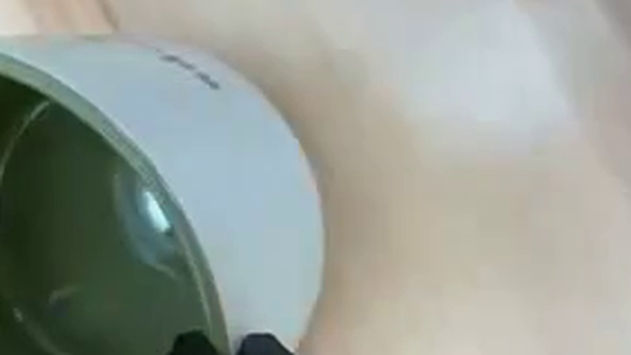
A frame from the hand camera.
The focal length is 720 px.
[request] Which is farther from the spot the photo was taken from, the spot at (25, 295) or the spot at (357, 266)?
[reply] The spot at (357, 266).
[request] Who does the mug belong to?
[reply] I can't tell who owns the mug from this photo.
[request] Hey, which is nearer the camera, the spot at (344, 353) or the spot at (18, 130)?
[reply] The spot at (18, 130).
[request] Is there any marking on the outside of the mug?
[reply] Yes, there is a short line of small dark marks, too blurry to read.
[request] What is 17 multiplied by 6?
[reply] 17 multiplied by 6 is 102.
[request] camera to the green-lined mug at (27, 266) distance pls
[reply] 14.9 centimetres.
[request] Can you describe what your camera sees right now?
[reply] I see a cup-like object close up on the left, with a pale outside and a green inside. The surface behind it is a blurry light beige, and two dark tips show at the bottom edge.
